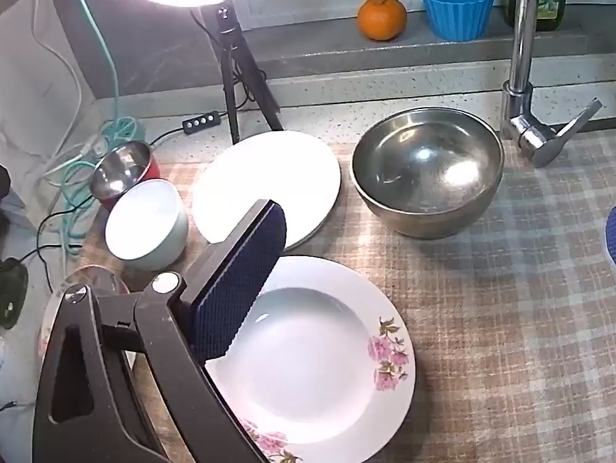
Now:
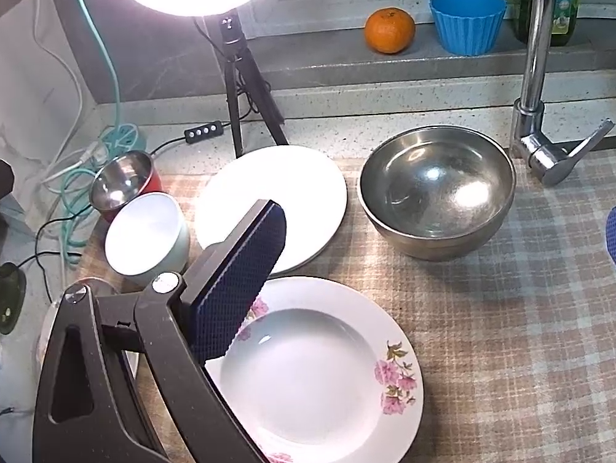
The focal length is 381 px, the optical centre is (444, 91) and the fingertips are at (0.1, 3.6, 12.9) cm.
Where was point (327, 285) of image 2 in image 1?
[323, 265]
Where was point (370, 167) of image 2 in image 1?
[361, 148]
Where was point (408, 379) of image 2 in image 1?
[400, 355]
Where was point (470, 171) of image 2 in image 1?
[460, 151]
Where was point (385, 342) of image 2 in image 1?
[378, 318]
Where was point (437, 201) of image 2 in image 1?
[429, 181]
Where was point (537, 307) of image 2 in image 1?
[528, 284]
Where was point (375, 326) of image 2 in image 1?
[369, 303]
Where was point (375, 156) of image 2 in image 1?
[366, 137]
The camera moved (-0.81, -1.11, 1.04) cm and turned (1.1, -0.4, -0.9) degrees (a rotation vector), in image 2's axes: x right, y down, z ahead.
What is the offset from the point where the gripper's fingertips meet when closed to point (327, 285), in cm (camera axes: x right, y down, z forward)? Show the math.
In image 1: (323, 265)
Lens distortion: too large to triangulate
Estimated depth ≈ 29.3 cm
Right of the camera ≈ -10.3 cm
Down from the camera ≈ 17.1 cm
From the fingertips = (right, down, depth) - fingertips = (-10.3, 17.1, 29.3) - (0.1, 3.6, 12.9) = (-10.4, 13.5, 16.4) cm
Would closing now pinch that exact spot? no
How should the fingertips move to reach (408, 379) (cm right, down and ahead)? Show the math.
In image 1: (400, 355)
Lens distortion: too large to triangulate
Estimated depth ≈ 22.6 cm
Right of the camera ≈ -2.7 cm
Down from the camera ≈ 21.8 cm
From the fingertips = (right, down, depth) - fingertips = (-2.7, 21.8, 22.6) - (0.1, 3.6, 12.9) = (-2.8, 18.2, 9.7) cm
Would closing now pinch that exact spot? no
